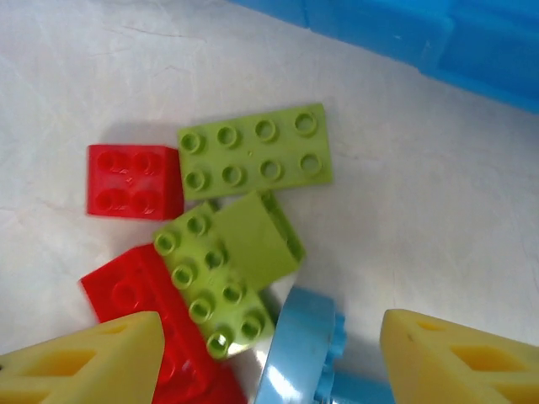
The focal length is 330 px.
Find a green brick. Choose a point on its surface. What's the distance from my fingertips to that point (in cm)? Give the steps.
Where the fingertips would meet: at (270, 327), depth ~ 9.3 cm
Green brick: at (272, 151), depth ~ 13.5 cm
Forward = object depth - fingertip depth = 13.5 - 9.3 = 4.2 cm
Right of the fingertips ~ 0.1 cm
Down from the fingertips ~ -5.6 cm
Total distance = sqrt(forward**2 + right**2 + down**2) = sqrt(4.2**2 + 0.1**2 + (-5.6)**2) = 7.0 cm
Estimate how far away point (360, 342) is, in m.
0.139
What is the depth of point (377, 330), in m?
0.137
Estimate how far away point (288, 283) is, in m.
0.145
